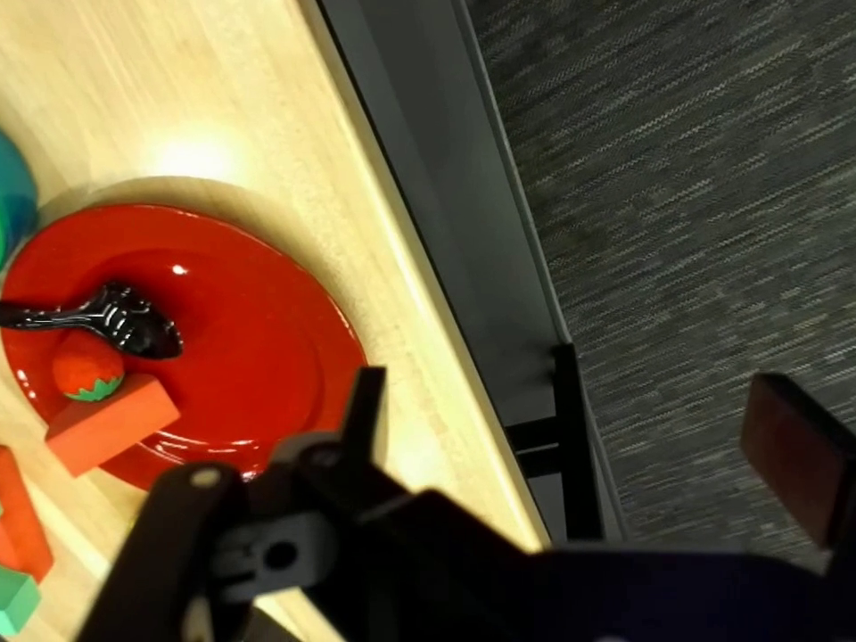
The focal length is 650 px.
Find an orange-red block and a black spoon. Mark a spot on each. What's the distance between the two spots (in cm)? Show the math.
Orange-red block: at (97, 429), depth ≈ 44.2 cm
Black spoon: at (117, 313), depth ≈ 42.5 cm
Difference across the image ≈ 8.1 cm
Depth difference = 44.2 - 42.5 = 1.7 cm
Straight-line distance = √(difference across the image² + depth difference²) = √(8.1² + 1.7²) = 8.3 cm
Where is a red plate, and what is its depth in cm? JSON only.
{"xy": [259, 377], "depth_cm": 46.1}
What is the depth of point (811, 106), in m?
1.185
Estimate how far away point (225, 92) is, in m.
0.366
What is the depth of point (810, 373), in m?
1.464
